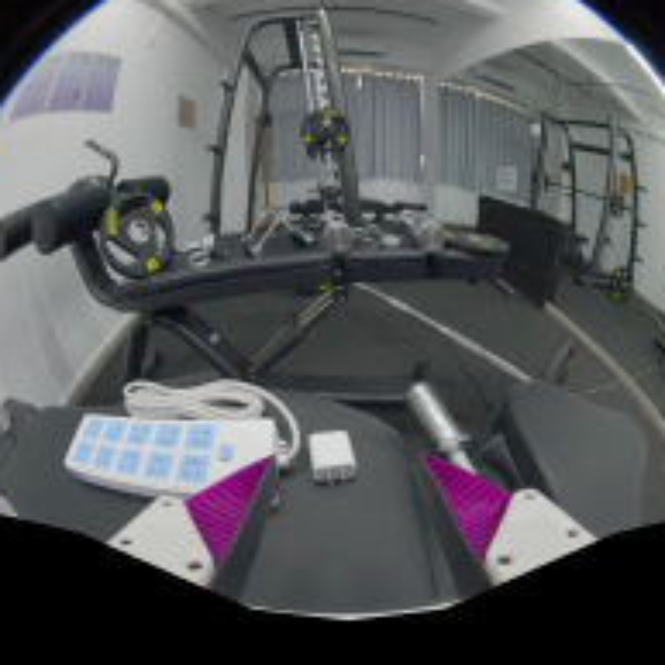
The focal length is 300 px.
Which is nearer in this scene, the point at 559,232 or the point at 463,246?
the point at 463,246

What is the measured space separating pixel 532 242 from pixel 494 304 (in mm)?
664

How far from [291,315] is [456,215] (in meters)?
4.331

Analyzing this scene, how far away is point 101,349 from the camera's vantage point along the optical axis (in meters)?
1.330

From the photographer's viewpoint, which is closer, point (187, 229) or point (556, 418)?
point (556, 418)

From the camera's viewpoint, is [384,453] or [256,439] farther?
[384,453]

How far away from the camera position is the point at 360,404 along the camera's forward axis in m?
1.098

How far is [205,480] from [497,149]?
537.9 centimetres

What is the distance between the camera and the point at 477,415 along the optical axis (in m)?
1.054

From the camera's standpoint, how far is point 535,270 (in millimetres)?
1910

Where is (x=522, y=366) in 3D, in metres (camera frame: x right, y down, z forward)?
(0.958, 0.165, 1.306)

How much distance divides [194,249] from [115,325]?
1.197m

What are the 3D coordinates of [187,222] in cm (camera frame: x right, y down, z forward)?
(-143.5, -109.8, 259.0)

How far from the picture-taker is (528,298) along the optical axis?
2022mm

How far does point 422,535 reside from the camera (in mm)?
232

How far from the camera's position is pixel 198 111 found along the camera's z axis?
2.209 m

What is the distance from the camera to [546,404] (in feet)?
1.168

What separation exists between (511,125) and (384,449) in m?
5.505

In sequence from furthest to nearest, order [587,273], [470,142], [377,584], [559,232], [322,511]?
[470,142]
[587,273]
[559,232]
[322,511]
[377,584]

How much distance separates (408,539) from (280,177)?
4532 millimetres

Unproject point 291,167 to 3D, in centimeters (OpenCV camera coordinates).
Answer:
(-62.0, -239.3, 386.4)

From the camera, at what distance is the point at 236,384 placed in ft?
1.133

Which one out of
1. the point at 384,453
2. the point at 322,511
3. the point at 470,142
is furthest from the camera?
the point at 470,142
